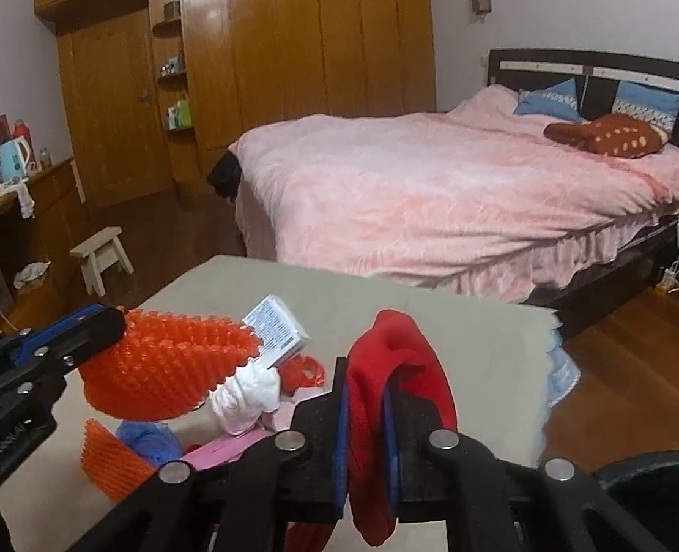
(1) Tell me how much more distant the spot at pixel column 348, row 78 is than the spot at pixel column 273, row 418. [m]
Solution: 2.77
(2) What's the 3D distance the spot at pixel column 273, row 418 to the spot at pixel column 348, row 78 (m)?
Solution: 3.36
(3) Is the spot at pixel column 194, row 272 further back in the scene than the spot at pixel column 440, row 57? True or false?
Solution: false
